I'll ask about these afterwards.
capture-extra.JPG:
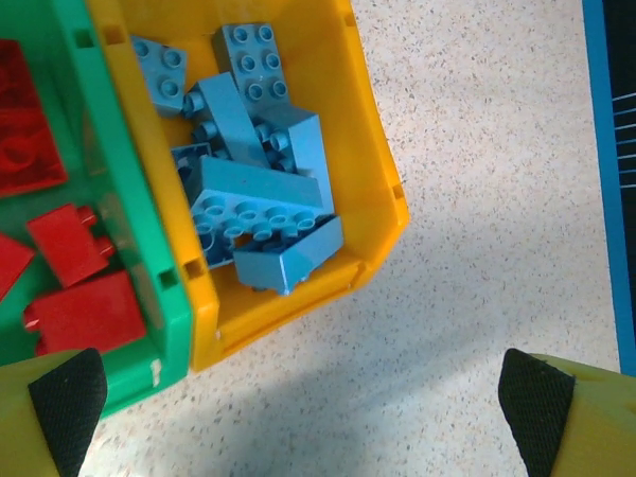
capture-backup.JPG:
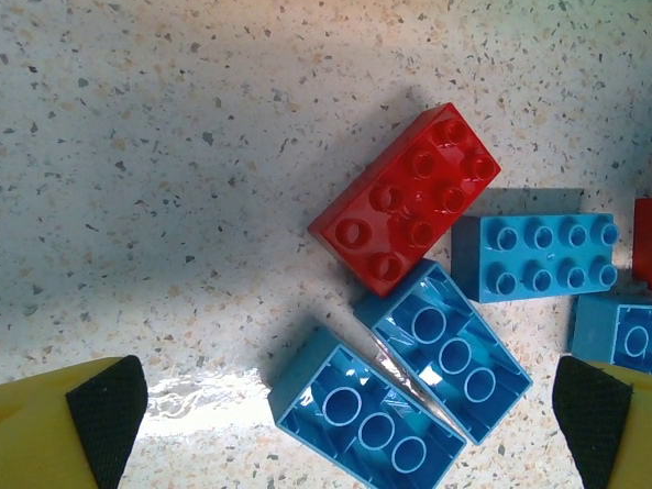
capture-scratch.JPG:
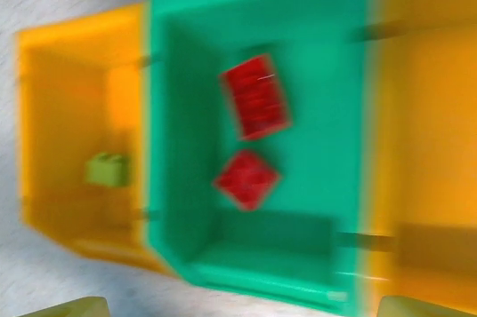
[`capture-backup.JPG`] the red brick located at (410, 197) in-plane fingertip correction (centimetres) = 2.0 right and 1.6 up
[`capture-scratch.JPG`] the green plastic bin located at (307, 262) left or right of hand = right
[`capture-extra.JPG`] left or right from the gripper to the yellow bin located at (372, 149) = right
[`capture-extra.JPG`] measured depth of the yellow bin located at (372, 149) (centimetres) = 20.9
